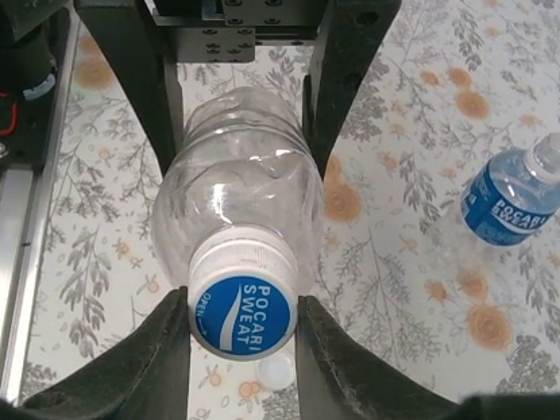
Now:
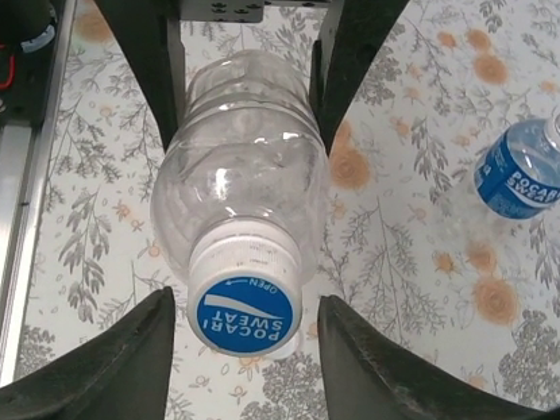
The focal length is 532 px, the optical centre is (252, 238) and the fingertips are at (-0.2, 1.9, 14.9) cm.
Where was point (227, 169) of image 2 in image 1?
[224, 183]
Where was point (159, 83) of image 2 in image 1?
[158, 117]
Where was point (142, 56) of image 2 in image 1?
[141, 91]
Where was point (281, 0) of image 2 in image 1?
[270, 40]
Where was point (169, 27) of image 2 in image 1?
[166, 67]
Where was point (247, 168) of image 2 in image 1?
[243, 181]
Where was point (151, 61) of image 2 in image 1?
[150, 96]
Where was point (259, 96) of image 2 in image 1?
[253, 121]
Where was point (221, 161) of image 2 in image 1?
[218, 176]
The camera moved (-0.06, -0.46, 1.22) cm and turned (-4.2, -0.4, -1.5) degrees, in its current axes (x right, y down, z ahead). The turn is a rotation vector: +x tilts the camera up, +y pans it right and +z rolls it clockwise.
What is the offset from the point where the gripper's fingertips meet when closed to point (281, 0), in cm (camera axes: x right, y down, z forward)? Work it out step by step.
Match in image 1: (270, 40)
Lens distortion: small
Without the rotation = (270, 40) rotated by (4.2, 0.4, 1.5) degrees = (280, -5)
Disparity in y = -5 − 0 = -5 px, too small to triangulate
Depth by eye ≈ 22.9 cm
Right of the camera = (x − centre x) × depth ÷ focal length = (281 − 252) × 22.9 ÷ 532 = 1.2 cm
Down from the camera = (y − centre y) × depth ÷ focal length = (0 − 238) × 22.9 ÷ 532 = -10.2 cm
From the fingertips = (right, down, depth) − fingertips = (1.2, -10.2, 22.9) − (-0.2, 1.9, 14.9) = (1.4, -12.1, 8.0) cm
Between the fingers? no
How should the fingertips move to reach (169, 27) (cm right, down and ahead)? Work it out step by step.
Match in image 1: (166, 67)
Lens distortion: small
Without the rotation = (166, 67) rotated by (4.2, 0.4, 1.5) degrees = (173, 21)
Disparity in y = 21 − 27 = -6 px, too small to triangulate
Depth by eye ≈ 19.7 cm
Right of the camera = (x − centre x) × depth ÷ focal length = (169 − 252) × 19.7 ÷ 532 = -3.1 cm
Down from the camera = (y − centre y) × depth ÷ focal length = (27 − 238) × 19.7 ÷ 532 = -7.8 cm
From the fingertips = (right, down, depth) − fingertips = (-3.1, -7.8, 19.7) − (-0.2, 1.9, 14.9) = (-2.9, -9.7, 4.8) cm
Between the fingers? no
